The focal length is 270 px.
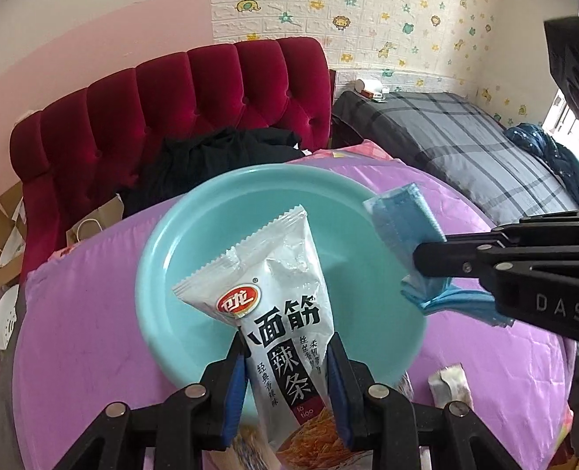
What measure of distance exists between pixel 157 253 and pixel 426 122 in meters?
1.281

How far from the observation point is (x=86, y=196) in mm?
754

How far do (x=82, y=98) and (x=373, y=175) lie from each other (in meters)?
0.924

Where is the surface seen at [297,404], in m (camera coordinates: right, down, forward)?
(0.003, 0.069, 0.095)

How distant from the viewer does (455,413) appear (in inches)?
2.23

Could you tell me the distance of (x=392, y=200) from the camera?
0.472 ft

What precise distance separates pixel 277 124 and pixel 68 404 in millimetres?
1038

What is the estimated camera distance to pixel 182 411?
61 millimetres

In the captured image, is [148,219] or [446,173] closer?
[148,219]

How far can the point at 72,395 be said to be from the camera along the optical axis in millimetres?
201

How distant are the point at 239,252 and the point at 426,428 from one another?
100 millimetres

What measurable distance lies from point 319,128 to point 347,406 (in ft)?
3.778

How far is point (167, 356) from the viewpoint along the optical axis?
173 mm

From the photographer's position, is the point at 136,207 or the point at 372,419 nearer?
the point at 372,419

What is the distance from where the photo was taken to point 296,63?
0.899 m

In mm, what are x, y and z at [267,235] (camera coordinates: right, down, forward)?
(-10, 0, 121)

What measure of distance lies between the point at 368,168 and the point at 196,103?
26.48 inches

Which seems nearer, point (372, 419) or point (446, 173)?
point (372, 419)

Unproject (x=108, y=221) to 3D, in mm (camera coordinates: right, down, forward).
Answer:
(-570, -61, 722)

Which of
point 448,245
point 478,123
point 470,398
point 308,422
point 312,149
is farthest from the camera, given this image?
point 478,123

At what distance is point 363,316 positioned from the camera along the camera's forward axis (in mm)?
287

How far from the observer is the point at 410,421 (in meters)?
0.056

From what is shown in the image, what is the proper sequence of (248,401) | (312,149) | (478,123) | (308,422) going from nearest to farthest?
(308,422), (248,401), (312,149), (478,123)
